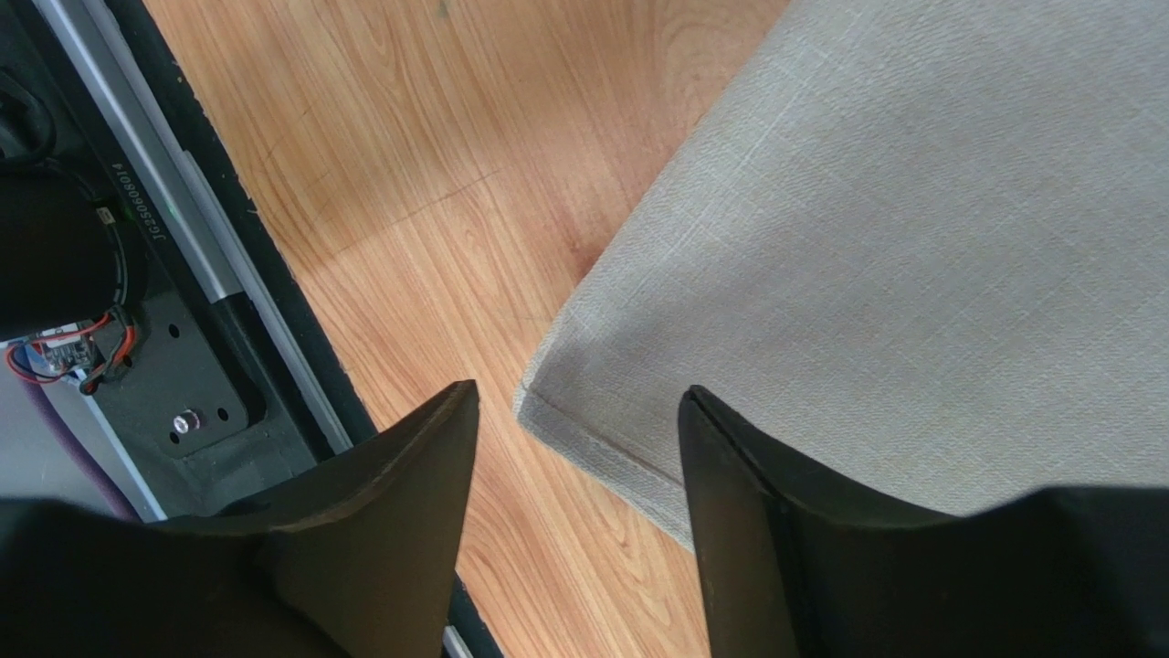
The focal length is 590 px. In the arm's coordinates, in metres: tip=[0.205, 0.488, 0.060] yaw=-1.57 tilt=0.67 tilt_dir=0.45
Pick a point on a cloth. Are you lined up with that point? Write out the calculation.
Cloth: at (882, 266)
Spot straight below the gripper: (613, 352)
Gap right in the picture ~ 0.071 m
Gap up in the picture ~ 0.030 m
Picture right, in the arm's axes = (cos(yaw), sin(yaw)) = (cos(-1.57), sin(-1.57)) = (0.001, -1.000)
Picture up, in the arm's axes = (-sin(yaw), cos(yaw)) = (1.000, 0.001)
Move = gap right * picture right + gap up * picture up = 0.071 * (0.001, -1.000) + 0.030 * (1.000, 0.001) = (0.030, -0.071) m
New position = tip + move = (0.205, 0.488) + (0.030, -0.071) = (0.235, 0.417) m
Length of the move = sqrt(0.030**2 + (-0.071)**2) = 0.077 m
Lined up (within 0.02 m)? 0.077 >= 0.02, so no
